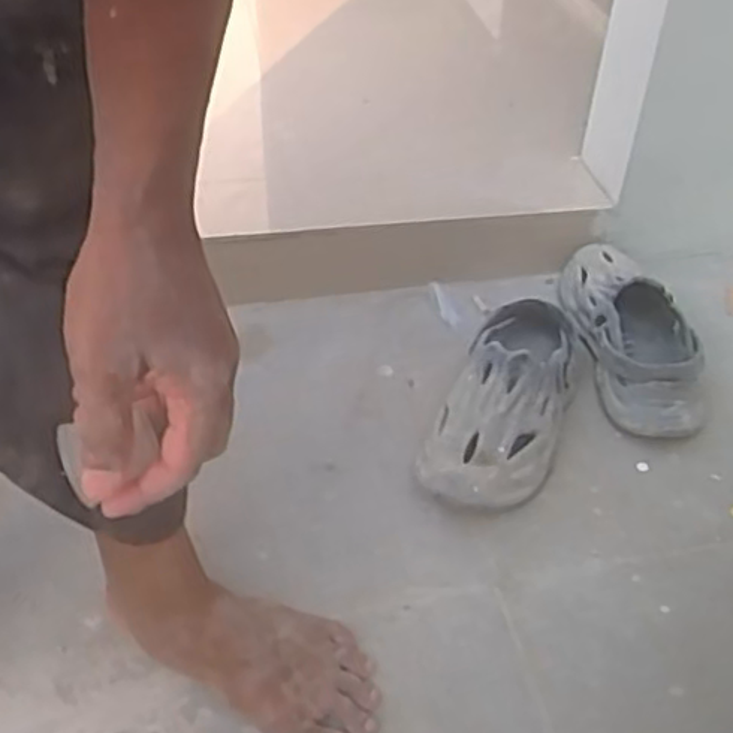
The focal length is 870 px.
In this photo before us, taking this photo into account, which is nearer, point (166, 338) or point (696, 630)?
point (166, 338)

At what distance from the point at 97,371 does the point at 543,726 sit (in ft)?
1.524

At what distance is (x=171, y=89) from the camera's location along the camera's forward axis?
34.9cm

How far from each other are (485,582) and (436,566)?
4.4cm

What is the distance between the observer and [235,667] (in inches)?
25.18

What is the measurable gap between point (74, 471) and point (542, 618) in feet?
1.501

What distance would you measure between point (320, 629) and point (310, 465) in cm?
17.9

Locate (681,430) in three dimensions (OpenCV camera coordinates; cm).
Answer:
(30.5, 6.1, 83.2)

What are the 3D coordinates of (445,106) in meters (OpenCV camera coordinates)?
(0.115, -0.379, 1.253)

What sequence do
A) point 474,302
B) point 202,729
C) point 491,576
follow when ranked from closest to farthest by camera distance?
point 202,729 → point 491,576 → point 474,302

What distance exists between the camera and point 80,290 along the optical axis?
36.6 cm

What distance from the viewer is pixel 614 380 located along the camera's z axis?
0.874 m

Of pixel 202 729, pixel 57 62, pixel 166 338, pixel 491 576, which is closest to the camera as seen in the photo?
pixel 166 338

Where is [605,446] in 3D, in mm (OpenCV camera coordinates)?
(239, 80, 865)

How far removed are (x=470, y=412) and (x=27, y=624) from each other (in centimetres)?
40.5

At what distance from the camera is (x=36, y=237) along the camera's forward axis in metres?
0.506

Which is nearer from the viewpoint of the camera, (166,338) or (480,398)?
(166,338)

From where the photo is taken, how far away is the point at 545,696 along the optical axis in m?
0.675

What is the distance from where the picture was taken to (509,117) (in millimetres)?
1180

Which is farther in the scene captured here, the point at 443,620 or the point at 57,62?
the point at 443,620

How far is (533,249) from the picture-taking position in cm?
112.2

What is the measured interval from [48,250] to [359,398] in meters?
0.433

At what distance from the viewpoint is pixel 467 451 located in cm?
77.4
